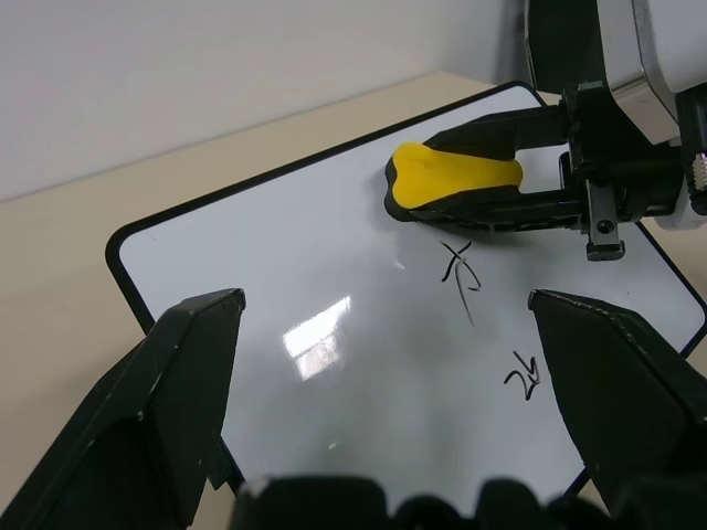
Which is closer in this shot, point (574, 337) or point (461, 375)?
point (574, 337)

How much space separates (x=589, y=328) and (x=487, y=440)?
4.74 inches

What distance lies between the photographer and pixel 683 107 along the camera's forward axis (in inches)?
4.57

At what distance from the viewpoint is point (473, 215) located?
0.617ft

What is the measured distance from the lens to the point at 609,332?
0.076 m

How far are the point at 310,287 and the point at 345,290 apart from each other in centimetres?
1.5

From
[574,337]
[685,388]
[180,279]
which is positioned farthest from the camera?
[180,279]

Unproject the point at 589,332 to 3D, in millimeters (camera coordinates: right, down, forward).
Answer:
(45, 12, 82)

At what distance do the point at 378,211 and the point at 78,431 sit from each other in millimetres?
167

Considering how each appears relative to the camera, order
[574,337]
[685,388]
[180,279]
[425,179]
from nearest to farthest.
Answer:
[685,388] < [574,337] < [180,279] < [425,179]

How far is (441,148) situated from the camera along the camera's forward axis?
0.677 ft

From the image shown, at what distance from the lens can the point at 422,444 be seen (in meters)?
0.175

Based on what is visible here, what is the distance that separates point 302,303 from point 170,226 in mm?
59

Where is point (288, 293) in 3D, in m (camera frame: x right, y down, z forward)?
(-0.026, 0.011, 0.178)

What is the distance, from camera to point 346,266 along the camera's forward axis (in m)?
0.193

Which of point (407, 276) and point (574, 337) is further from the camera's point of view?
point (407, 276)

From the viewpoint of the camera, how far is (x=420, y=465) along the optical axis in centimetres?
17.2

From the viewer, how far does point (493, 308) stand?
0.211 metres

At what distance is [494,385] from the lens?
0.196m

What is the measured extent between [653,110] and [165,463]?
0.149 metres

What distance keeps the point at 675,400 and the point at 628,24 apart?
0.343ft

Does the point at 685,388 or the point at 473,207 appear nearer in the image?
the point at 685,388

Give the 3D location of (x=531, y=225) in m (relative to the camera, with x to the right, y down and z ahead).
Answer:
(0.078, -0.018, 0.189)
